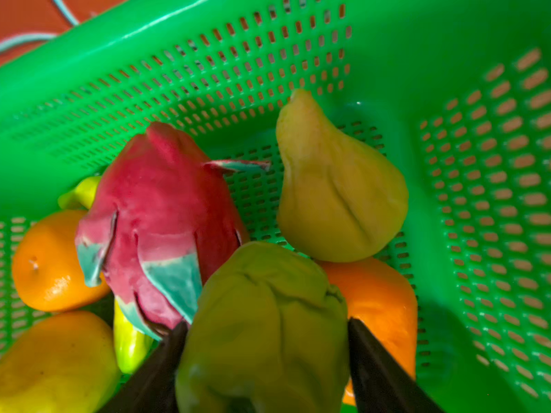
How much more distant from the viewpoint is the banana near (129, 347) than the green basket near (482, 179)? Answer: 55 millimeters.
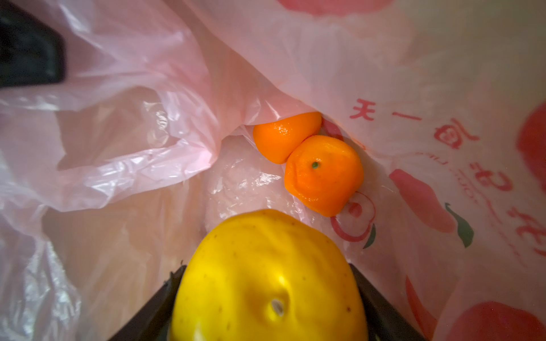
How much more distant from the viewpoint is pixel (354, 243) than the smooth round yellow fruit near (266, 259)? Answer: 118 millimeters.
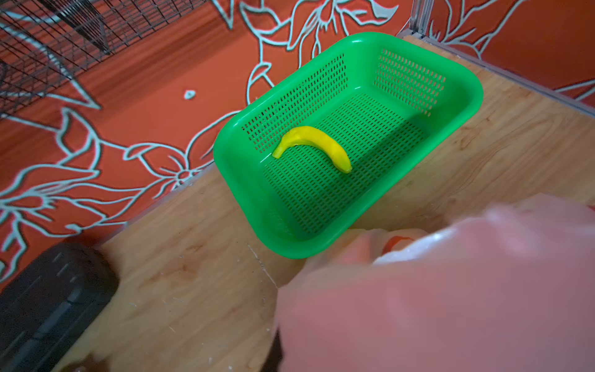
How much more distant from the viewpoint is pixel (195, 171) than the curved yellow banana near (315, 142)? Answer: 82 millimeters.
